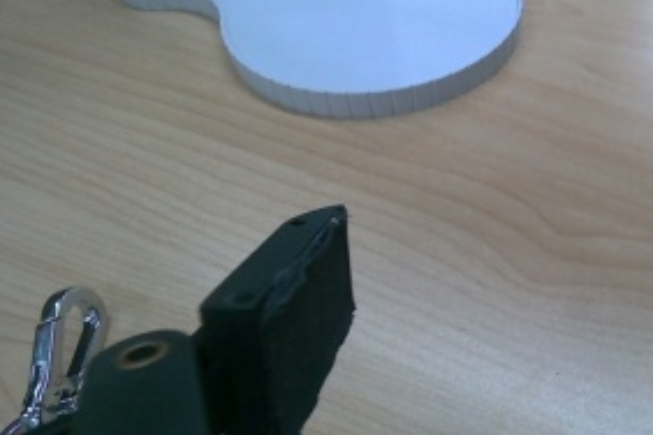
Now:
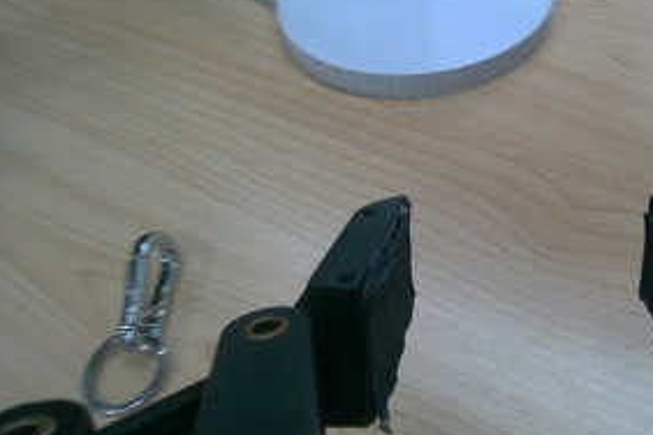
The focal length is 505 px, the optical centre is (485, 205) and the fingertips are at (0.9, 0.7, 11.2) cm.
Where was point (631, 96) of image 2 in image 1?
[608, 108]
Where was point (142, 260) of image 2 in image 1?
[55, 323]
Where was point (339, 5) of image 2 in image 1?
[289, 18]
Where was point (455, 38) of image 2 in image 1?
[418, 51]
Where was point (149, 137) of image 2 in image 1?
[72, 173]
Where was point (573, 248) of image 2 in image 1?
[559, 280]
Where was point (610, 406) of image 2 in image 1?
out of view
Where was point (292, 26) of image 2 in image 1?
[236, 42]
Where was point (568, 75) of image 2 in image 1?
[541, 87]
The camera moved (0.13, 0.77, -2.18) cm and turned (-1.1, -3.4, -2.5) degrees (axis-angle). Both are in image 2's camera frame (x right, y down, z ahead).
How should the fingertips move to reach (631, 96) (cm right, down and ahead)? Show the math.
Match in image 1: (608, 108)
Lens distortion: small, but the point shifts too little to triangulate reliably
Depth ≈ 26.9 cm
Right of the camera = (x - centre x) × depth / focal length = (631 - 485) × 26.9 / 505 = 7.8 cm
Down from the camera = (y - centre y) × depth / focal length = (96 - 205) × 26.9 / 505 = -5.8 cm
From the fingertips = (right, down, depth) - fingertips = (7.8, -5.8, 26.9) - (0.9, 0.7, 11.2) = (6.9, -6.5, 15.7) cm
Would closing now pinch that exact spot? no
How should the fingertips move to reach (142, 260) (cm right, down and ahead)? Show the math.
Match in image 1: (55, 323)
Lens distortion: small
Without the rotation = (55, 323) rotated by (1.1, 3.4, 2.5) degrees = (102, 290)
Parallax in x = 102 - 142 = -40 px
Pixels from centre = 102 - 485 = -383 px
Depth = (focal length × move right - pixels from centre × move ahead) / parallax = (505 × 0.13 - (-383) × (-2.18)) / (-40) = (65.65 - 834.94) / (-40) = -769.29 / (-40) = 19.2 cm
Right of the camera ≈ -13.2 cm
Down from the camera ≈ 2.1 cm
From the fingertips = (right, down, depth) - fingertips = (-13.2, 2.1, 19.2) - (0.9, 0.7, 11.2) = (-14.1, 1.4, 8.0) cm
Would closing now pinch that exact spot? no
